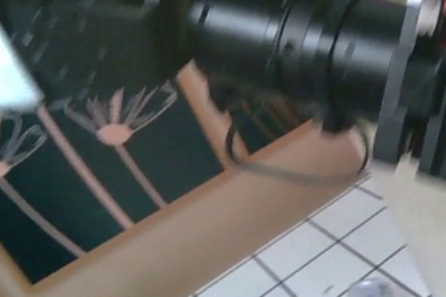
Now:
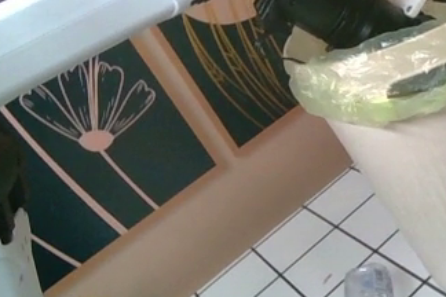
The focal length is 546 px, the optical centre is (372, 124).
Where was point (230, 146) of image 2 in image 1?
[242, 152]
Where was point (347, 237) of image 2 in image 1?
[349, 251]
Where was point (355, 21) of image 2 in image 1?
moved
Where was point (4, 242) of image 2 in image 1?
moved
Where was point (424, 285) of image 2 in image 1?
out of view
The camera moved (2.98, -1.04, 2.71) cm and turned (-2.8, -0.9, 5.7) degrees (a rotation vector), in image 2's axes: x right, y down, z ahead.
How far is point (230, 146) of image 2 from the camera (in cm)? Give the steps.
Match in image 1: (242, 152)
Lens distortion: small
Corrected for the turn = (242, 152) rotated by (2.8, 0.9, -5.7) degrees = (253, 138)
Disparity in x = 253 - 230 = 23 px
Pixels from centre = 253 - 372 = -119 px
Depth = (focal length × move right - pixels from centre × move ahead) / disparity = (546 × 2.98 - (-119) × 2.71) / 23 = (1627.08 - (-322.49)) / 23 = 1949.57 / 23 = 84.8 cm
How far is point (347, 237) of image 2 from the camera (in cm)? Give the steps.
Match in image 1: (349, 251)
Lens distortion: small
Corrected for the turn = (349, 251) rotated by (2.8, 0.9, -5.7) degrees = (369, 224)
Disparity in x = 369 - 347 = 22 px
Pixels from centre = 369 - 372 = -3 px
Depth = (focal length × move right - pixels from centre × move ahead) / disparity = (546 × 2.98 - (-3) × 2.71) / 22 = (1627.08 - (-8.13)) / 22 = 1635.21 / 22 = 74.3 cm
